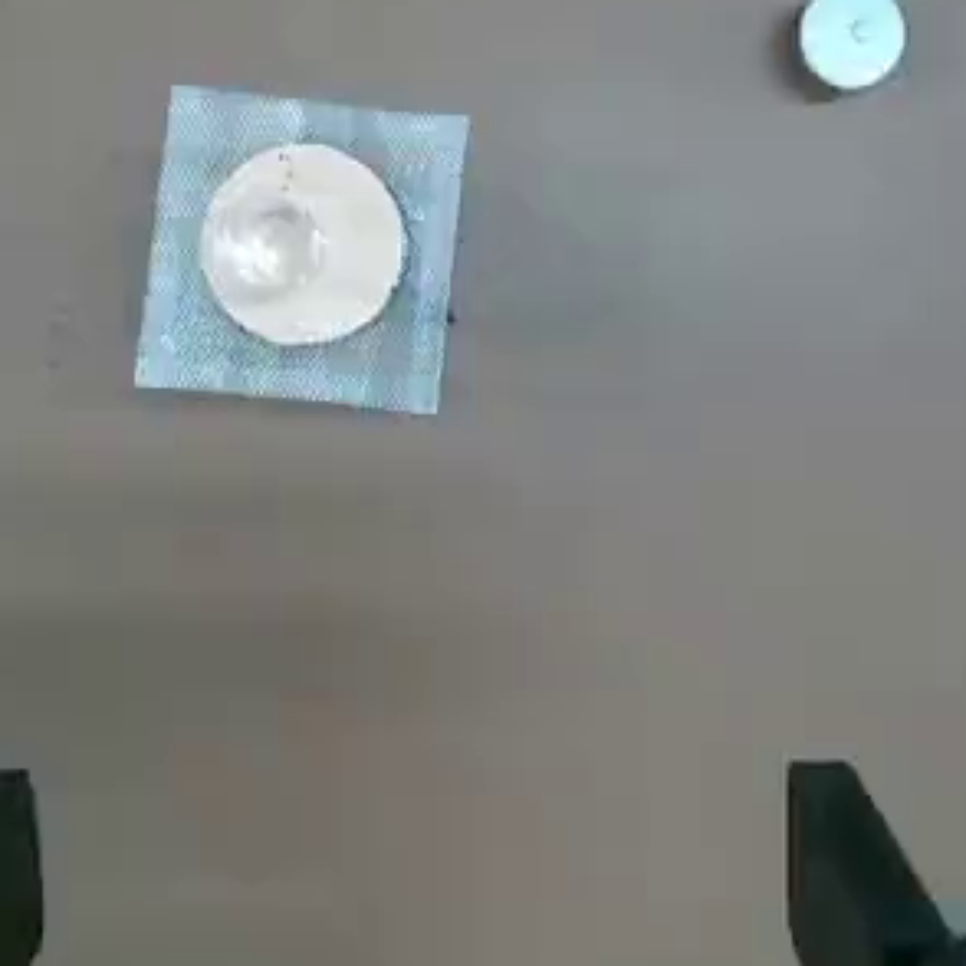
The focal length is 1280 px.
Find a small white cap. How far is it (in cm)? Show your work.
Location: (852, 27)
Opposite edges: (800, 36), (905, 36)
Apparent size = 905 − 800 = 105 px
Real size ≈ 5.2 cm
Distance from the camera = focal length × real size / apparent size = 1280 × 5.2 / 105 = 63.4 cm
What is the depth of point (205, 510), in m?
0.659
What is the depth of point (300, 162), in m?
0.527
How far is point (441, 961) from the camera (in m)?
0.665
